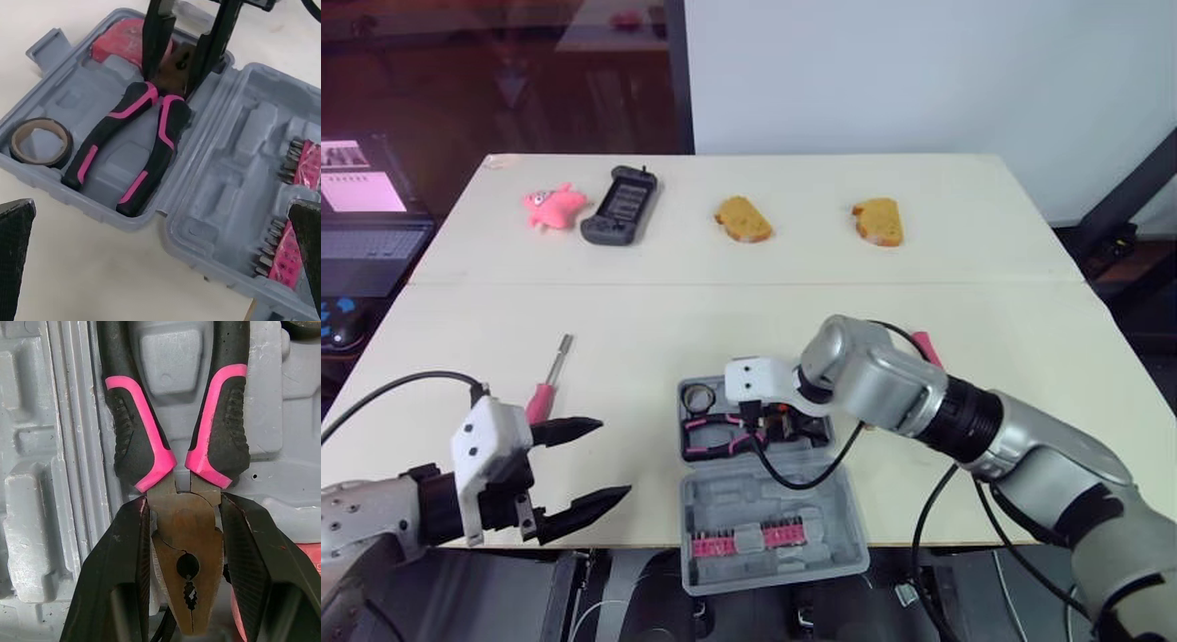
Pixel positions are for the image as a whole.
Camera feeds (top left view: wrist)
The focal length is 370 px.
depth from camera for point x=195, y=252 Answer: About 21.1 cm.
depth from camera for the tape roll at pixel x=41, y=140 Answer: About 25.3 cm.
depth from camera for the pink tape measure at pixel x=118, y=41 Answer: About 32.0 cm.
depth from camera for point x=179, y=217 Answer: About 22.8 cm.
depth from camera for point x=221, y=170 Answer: About 26.6 cm.
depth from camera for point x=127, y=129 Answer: About 27.6 cm.
